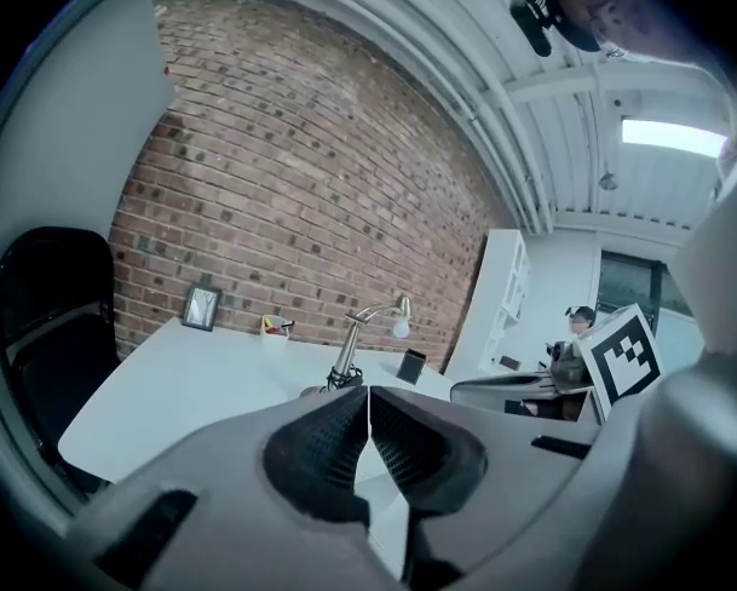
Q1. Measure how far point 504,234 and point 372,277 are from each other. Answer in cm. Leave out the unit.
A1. 126.5

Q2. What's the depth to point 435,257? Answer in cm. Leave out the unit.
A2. 113.7

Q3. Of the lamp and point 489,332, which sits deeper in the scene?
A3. point 489,332

